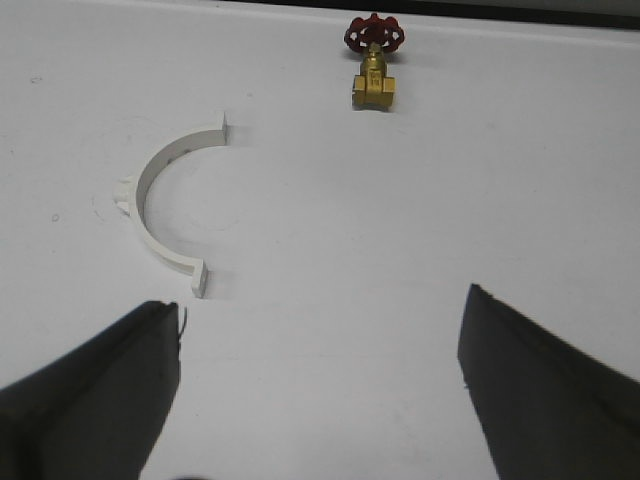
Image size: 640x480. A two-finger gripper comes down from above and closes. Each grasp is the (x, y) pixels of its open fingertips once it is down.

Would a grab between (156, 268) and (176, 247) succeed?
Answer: Yes

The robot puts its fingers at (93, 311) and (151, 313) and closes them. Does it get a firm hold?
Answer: No

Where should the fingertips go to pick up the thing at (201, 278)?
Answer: [[121, 216], [162, 223]]

